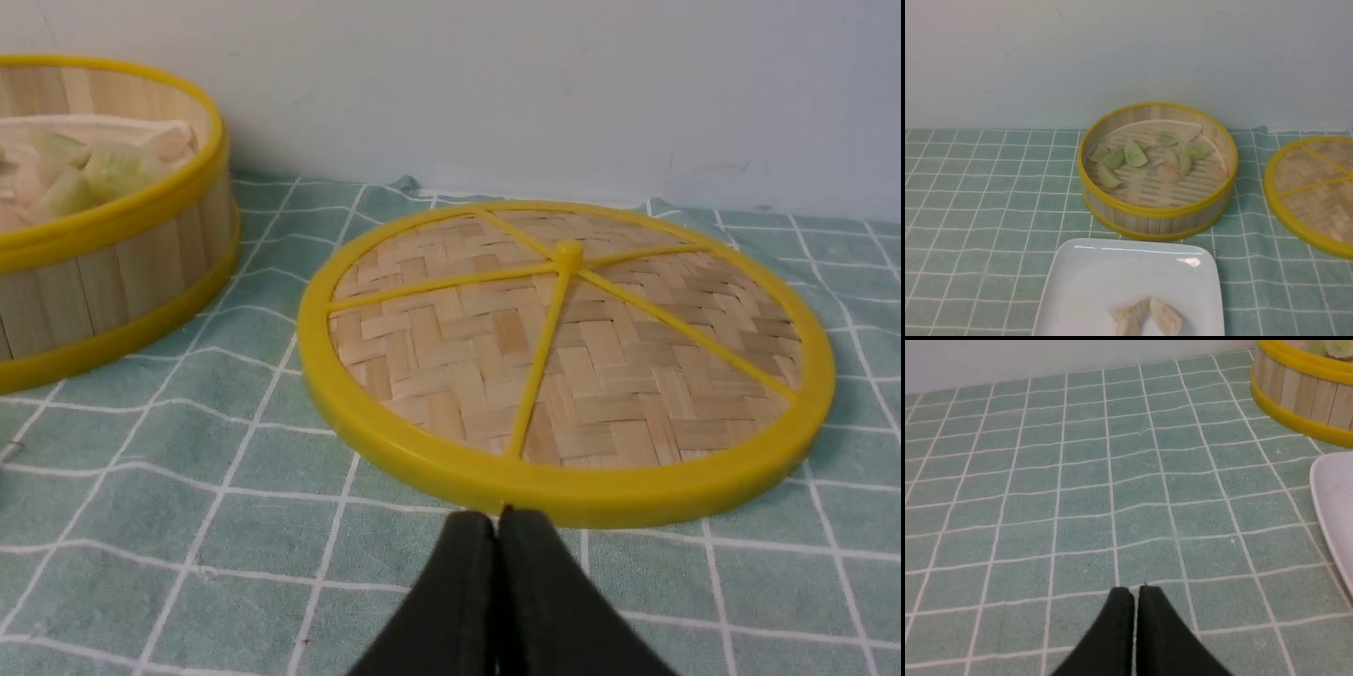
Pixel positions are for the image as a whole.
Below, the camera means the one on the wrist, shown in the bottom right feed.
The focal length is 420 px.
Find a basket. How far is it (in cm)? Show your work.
Position in the image: (1329, 401)
Edge pixels: (1329, 442), (1346, 361)
Apparent size = √((1346 − 1329)² + (442 − 361)²) = 83 px
Actual size ≈ 7.1 cm
Depth = focal length × actual size / apparent size = 420 × 7.1 / 83 = 35.9 cm
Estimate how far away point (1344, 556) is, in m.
0.281
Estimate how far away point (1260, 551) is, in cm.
30.2
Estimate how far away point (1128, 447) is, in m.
0.416
